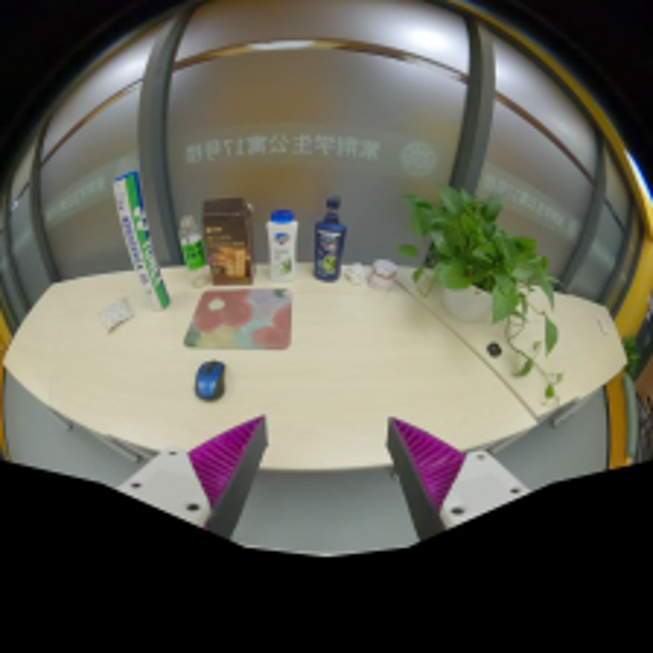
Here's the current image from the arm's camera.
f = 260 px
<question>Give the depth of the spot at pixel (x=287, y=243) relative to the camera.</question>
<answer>Roughly 0.623m from the viewpoint.</answer>
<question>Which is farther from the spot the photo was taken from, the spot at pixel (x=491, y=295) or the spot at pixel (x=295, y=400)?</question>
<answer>It would be the spot at pixel (x=491, y=295).</answer>
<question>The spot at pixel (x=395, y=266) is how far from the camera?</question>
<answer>I'd say 0.700m.</answer>
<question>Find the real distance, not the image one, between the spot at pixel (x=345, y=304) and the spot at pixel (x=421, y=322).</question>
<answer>Estimated: 0.209m.</answer>
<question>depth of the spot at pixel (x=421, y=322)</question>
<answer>Close to 0.649m.</answer>
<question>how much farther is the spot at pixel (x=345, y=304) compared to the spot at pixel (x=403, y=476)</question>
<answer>Around 0.558m, I think.</answer>
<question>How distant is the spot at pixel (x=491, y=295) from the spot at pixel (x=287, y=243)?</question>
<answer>0.557m or so.</answer>
